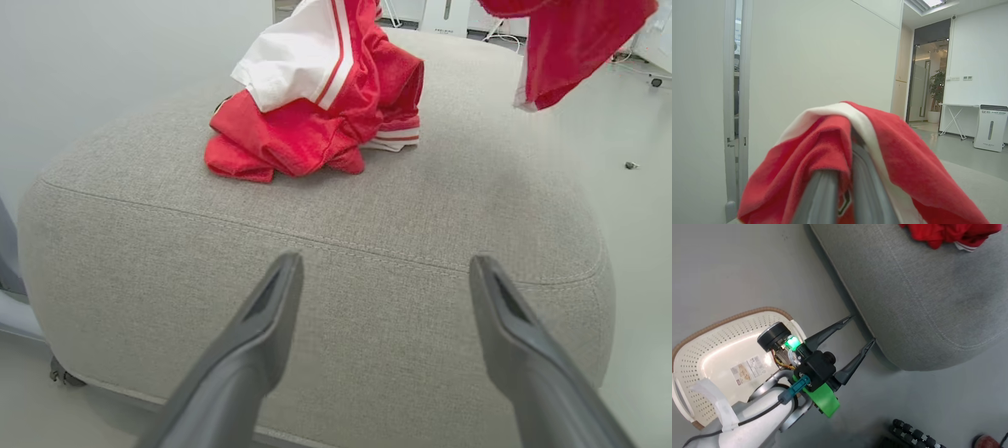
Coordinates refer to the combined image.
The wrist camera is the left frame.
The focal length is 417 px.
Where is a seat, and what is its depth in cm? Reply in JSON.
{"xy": [340, 293], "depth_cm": 30.9}
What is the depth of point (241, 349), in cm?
7.6
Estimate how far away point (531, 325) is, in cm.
8.3
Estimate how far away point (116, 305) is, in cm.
35.3
